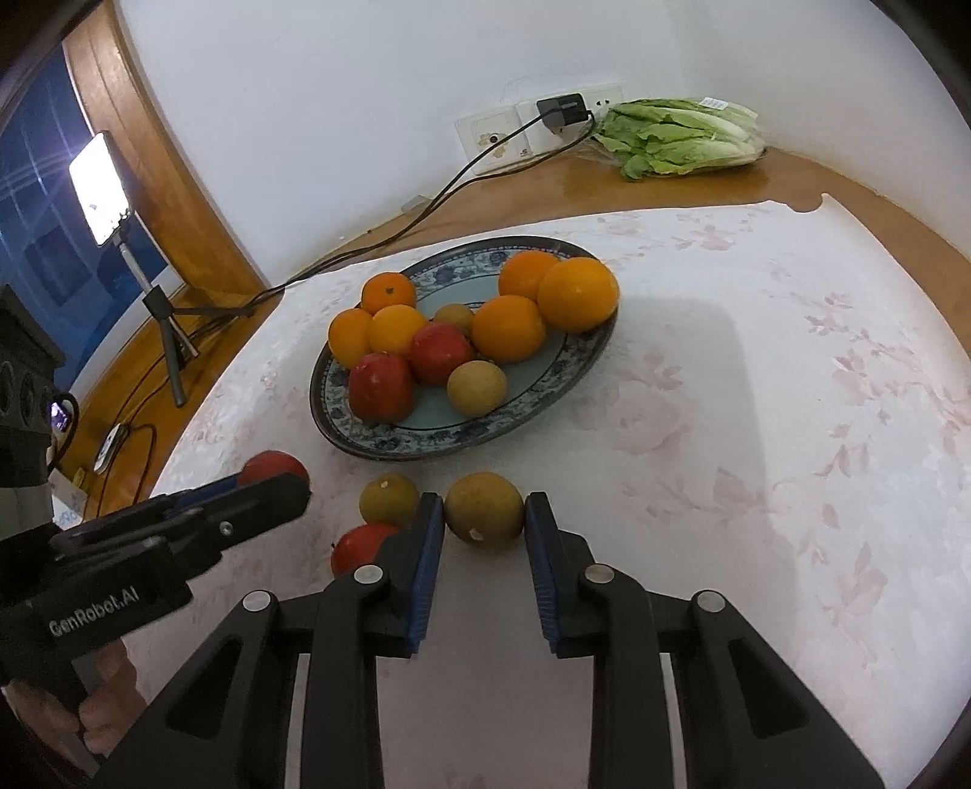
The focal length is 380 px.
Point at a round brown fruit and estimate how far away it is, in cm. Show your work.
Location: (483, 505)
Edge pixels: (483, 472), (483, 548)
Apparent size = 548 - 472 = 76 px
Physical size ~ 2.5 cm
Distance from the camera = focal length * physical size / apparent size = 380 * 2.5 / 76 = 12.5 cm
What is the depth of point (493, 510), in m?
0.114
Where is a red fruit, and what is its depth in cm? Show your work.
Location: (440, 346)
Edge pixels: (414, 373), (461, 330)
Apparent size = sqrt((461 - 414)**2 + (373 - 330)**2) = 64 px
Physical size ~ 2.9 cm
Distance from the camera = focal length * physical size / apparent size = 380 * 2.9 / 64 = 17.2 cm
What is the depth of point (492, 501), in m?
0.115
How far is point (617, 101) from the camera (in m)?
0.406
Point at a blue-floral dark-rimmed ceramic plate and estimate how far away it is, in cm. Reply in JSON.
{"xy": [460, 275], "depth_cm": 25.0}
